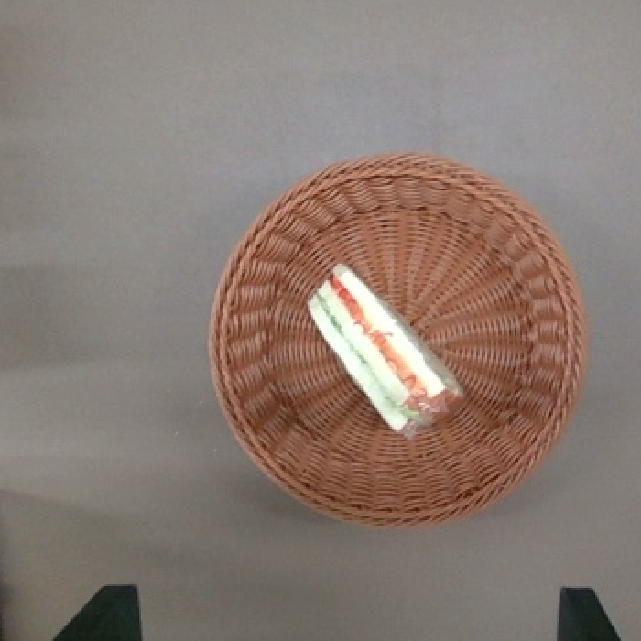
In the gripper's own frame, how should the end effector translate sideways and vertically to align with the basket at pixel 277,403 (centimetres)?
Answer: Move 9 cm left and 5 cm down.
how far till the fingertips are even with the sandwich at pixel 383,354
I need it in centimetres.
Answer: 34 cm forward.
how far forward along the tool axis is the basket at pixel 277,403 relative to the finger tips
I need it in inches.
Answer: 17 in from the fingertips.
